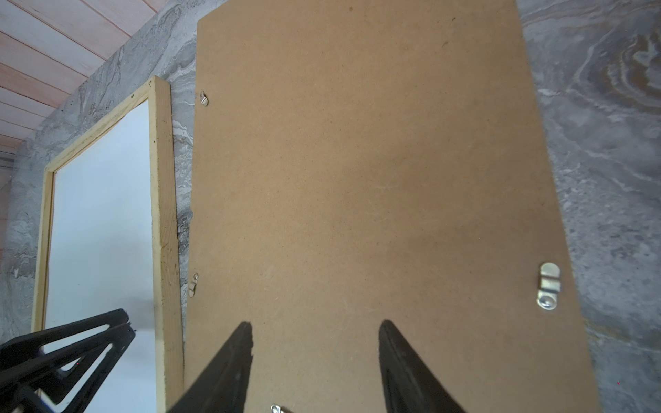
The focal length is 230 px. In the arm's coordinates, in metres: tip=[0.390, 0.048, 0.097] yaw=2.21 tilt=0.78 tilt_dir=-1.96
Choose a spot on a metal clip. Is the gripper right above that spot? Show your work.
Metal clip: pixel (549, 270)
Going straight down, the gripper lands at: (363, 296)
Offset right in the picture ≈ 0.104 m
Offset up in the picture ≈ 0.021 m
Picture right, in the arm's axes = (cos(yaw), sin(yaw)) = (cos(2.21), sin(2.21)) = (-0.597, 0.803)
Picture up, in the arm's axes = (-sin(yaw), cos(yaw)) = (-0.803, -0.597)
Move = offset right × picture right + offset up × picture up = 0.104 × (-0.597, 0.803) + 0.021 × (-0.803, -0.597) = (-0.079, 0.071) m
Target = tip + move = (0.390, 0.048) + (-0.079, 0.071) = (0.311, 0.119) m
Length of the move = √((-0.079)² + 0.071²) = 0.106 m
Lined up (within 0.02 m)? 0.106 ≥ 0.02, so no
